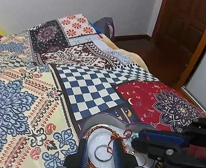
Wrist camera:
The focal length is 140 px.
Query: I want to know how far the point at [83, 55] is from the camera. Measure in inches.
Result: 18.3 inches
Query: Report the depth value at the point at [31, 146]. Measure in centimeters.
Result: 15.3 centimeters
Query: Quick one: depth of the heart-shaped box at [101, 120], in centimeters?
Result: 16.9 centimeters
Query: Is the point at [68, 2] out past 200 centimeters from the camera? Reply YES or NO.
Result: NO
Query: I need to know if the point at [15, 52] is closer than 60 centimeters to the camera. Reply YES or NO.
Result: YES
